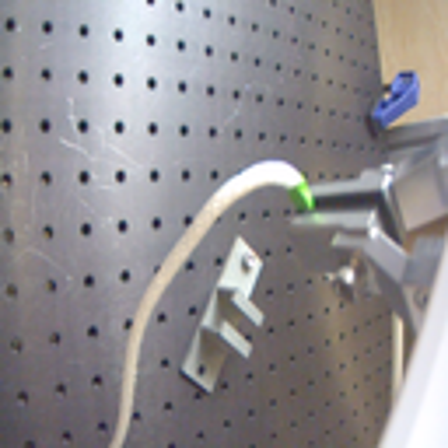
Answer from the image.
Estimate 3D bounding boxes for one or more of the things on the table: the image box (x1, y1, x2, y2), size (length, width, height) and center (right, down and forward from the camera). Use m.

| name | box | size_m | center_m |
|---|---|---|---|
| metal bracket | [182, 238, 262, 392] | [0.089, 0.033, 0.030] | [0.006, 0.052, 0.267] |

